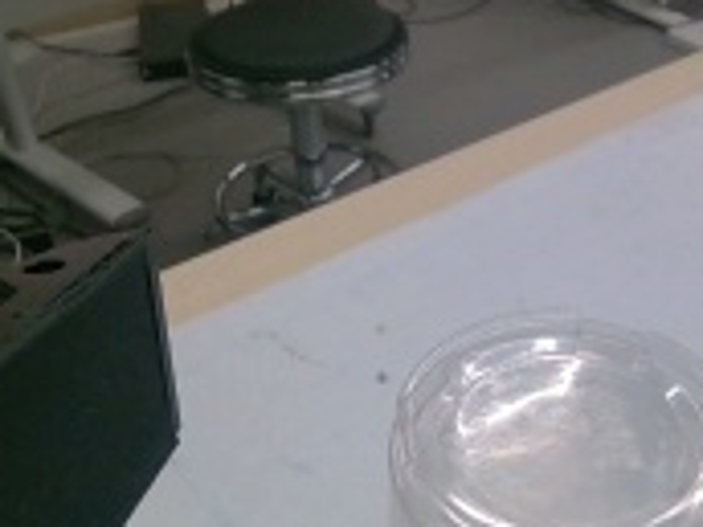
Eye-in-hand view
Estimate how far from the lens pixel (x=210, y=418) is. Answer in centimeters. 39.2 centimeters
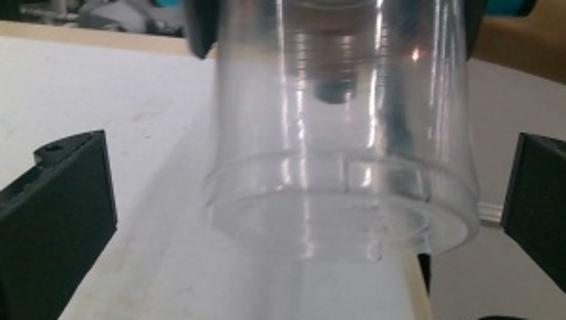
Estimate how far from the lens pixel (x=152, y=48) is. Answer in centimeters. 52.6 centimeters
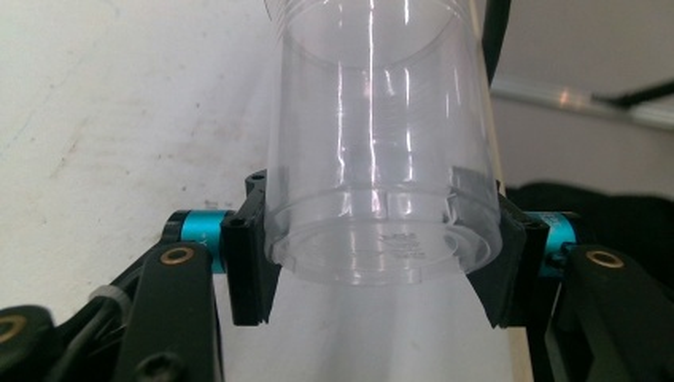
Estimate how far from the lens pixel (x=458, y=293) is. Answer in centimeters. 17.8 centimeters
